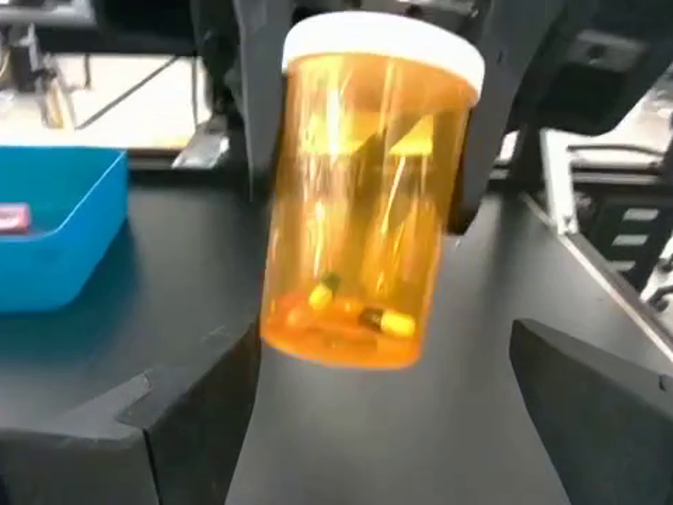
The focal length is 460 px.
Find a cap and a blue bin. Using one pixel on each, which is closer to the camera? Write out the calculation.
Cap: at (383, 41), depth ≈ 8.2 cm
Blue bin: at (63, 268), depth ≈ 32.8 cm
Comparison: 8.2 < 32.8
Answer: cap
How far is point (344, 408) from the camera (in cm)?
28.2
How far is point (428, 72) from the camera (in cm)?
8.5
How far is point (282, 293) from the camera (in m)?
0.095
